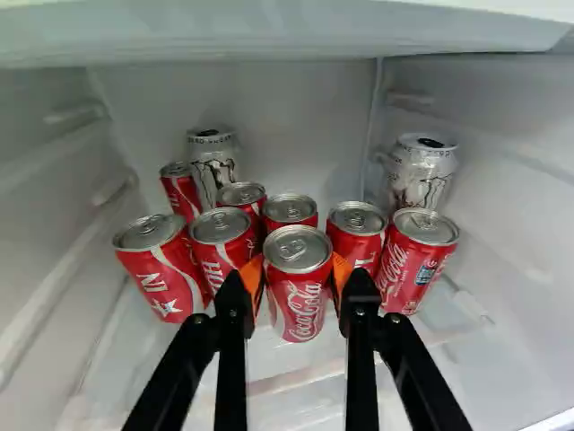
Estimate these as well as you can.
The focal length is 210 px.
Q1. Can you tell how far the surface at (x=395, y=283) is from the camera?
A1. 7.9 in.

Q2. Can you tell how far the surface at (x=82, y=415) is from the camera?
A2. 6.2 in.

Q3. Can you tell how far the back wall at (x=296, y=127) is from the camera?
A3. 12.9 in.

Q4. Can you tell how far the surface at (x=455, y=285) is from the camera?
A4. 10.1 in.

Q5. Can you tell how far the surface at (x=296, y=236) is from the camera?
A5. 6.6 in.

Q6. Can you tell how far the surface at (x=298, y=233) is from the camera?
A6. 6.8 in.

